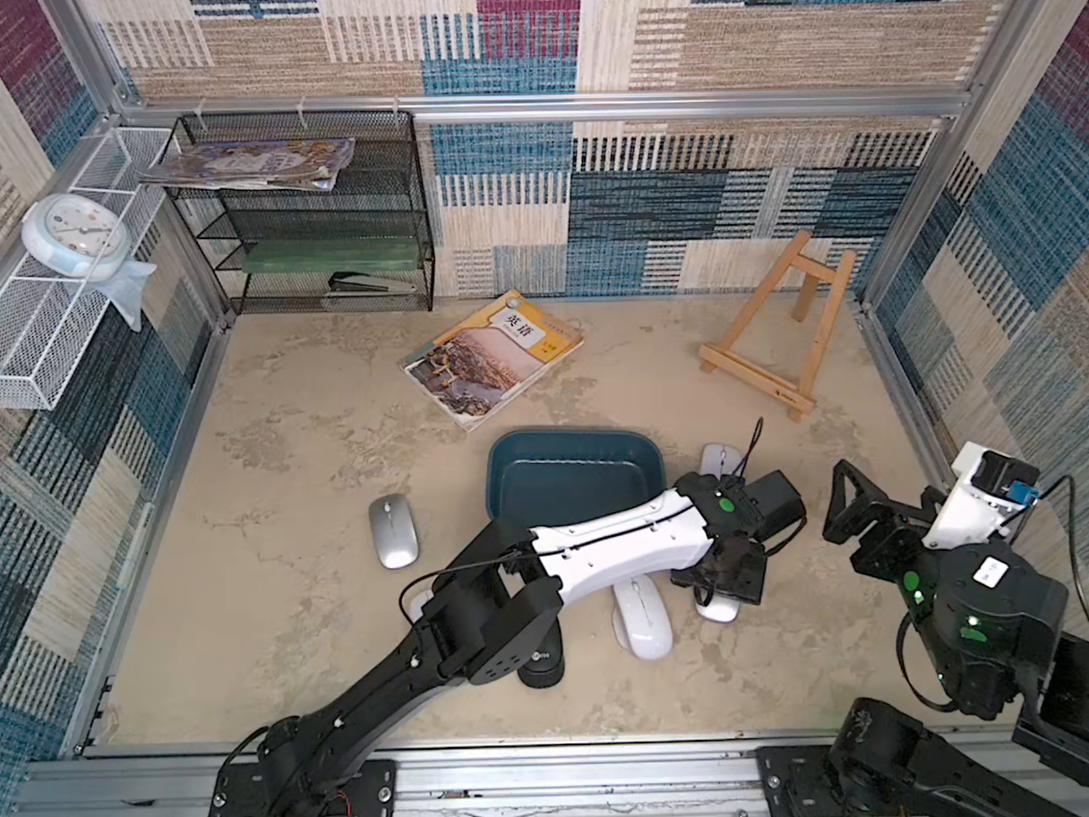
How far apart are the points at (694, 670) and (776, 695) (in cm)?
9.7
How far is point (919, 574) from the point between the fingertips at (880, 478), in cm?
12.4
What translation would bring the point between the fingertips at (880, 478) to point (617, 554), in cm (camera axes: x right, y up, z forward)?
-25.7, -6.0, -4.5
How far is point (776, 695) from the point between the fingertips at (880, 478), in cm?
33.5
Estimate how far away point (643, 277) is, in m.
1.236
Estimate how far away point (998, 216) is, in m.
0.932
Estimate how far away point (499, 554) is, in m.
0.569
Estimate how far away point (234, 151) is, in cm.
93.6
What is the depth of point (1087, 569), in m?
0.802
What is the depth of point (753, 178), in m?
1.087
